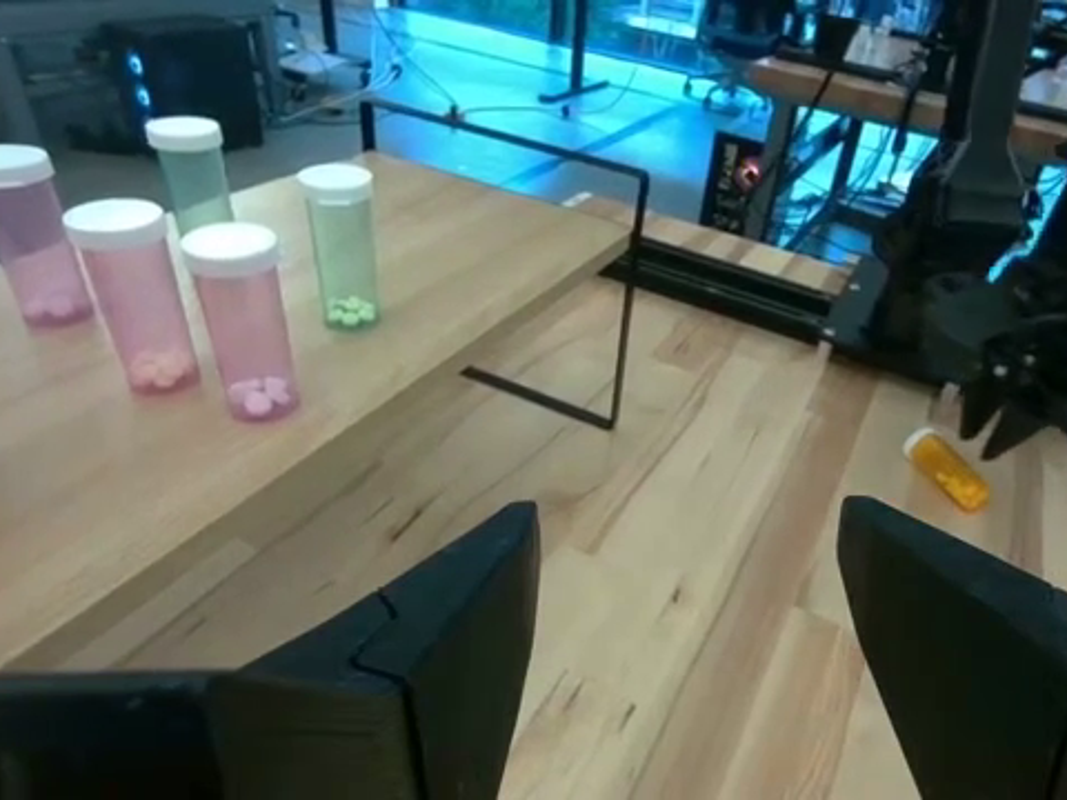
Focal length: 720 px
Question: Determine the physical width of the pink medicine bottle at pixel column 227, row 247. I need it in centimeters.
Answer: 2.3 centimeters

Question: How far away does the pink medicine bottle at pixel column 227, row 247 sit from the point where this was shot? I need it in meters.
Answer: 0.214 meters or so.

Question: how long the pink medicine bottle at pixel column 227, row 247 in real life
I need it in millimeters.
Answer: Estimated 66 millimeters.

